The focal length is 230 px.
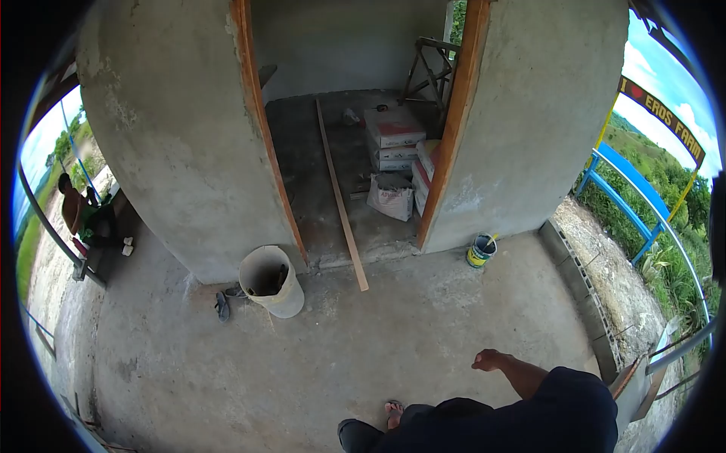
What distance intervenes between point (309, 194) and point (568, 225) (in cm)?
288.1

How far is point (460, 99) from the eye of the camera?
793 mm

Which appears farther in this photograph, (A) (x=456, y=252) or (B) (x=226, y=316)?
(A) (x=456, y=252)

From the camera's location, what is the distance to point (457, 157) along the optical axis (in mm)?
1007

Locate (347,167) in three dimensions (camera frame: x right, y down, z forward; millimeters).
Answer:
(-219, -579, 2205)

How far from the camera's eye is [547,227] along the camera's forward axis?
168.9 centimetres

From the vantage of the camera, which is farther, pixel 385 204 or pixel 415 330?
pixel 385 204

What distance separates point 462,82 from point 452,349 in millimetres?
1418

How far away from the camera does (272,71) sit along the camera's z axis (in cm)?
313.1

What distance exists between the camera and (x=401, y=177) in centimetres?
171.2

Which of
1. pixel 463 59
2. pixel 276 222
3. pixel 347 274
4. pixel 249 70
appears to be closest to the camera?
pixel 249 70

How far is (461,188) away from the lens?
120.1 centimetres

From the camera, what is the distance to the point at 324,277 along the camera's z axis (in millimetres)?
1531

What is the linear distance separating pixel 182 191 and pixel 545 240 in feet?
8.74

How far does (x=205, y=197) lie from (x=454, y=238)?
5.020 feet

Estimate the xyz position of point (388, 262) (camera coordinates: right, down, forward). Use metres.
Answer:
(0.134, 0.245, 1.623)

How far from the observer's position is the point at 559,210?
2197mm

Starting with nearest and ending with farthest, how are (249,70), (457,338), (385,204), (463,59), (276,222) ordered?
(249,70) → (463,59) → (276,222) → (457,338) → (385,204)

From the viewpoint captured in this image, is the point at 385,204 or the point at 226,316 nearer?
the point at 226,316

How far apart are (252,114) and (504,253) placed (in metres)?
1.91

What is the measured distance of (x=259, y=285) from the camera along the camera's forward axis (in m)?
1.16

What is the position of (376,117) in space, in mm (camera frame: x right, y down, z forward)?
(57, -894, 1752)

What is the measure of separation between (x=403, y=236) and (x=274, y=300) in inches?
39.17
